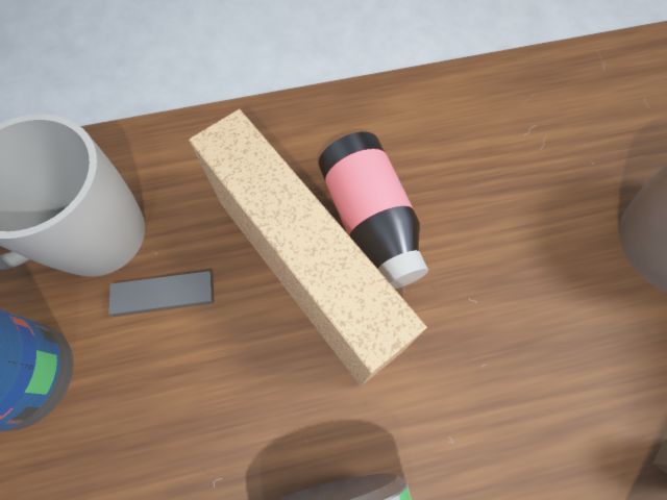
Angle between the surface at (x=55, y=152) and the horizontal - 88°
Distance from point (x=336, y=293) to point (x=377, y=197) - 3.4 in
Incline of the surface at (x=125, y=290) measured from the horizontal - 0°
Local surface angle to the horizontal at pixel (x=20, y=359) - 90°
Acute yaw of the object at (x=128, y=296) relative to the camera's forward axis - 82°
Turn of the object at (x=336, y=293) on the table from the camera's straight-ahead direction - 38°
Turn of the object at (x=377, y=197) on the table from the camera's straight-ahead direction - 21°
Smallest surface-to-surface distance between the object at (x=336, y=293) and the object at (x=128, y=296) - 1.3 in
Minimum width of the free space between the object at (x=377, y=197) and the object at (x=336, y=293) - 0.5 in
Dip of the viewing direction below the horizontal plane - 69°
